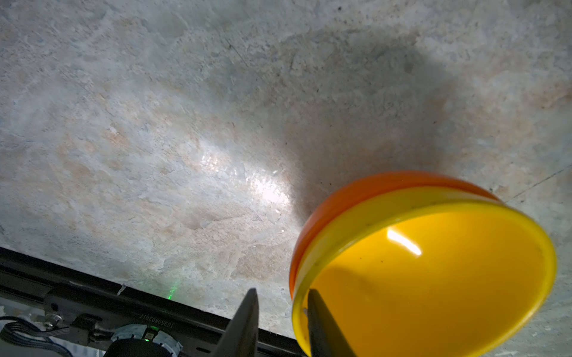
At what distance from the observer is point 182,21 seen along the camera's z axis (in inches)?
4.19

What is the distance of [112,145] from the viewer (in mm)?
135

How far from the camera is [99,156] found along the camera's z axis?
13.9 cm

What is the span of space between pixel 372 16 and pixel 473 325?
0.528ft

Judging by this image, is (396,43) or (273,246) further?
(273,246)

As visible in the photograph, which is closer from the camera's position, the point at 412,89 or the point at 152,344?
the point at 412,89

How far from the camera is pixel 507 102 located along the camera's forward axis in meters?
0.118

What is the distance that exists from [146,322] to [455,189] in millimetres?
271

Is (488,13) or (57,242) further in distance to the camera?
(57,242)

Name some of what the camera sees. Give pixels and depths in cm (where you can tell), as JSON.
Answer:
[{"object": "yellow bowl", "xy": [433, 278], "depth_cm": 12.2}, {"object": "orange bowl", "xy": [356, 191]}]

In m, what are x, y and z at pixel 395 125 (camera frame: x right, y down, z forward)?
(0.071, -0.034, 0.126)

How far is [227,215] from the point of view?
6.14 inches

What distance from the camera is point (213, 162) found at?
13.9 centimetres

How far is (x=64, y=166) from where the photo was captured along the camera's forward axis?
142mm

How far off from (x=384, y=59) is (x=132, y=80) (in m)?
0.146

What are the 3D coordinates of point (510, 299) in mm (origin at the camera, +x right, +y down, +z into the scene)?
(108, 51, 95)

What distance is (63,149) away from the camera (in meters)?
0.137

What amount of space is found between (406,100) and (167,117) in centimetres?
14.7
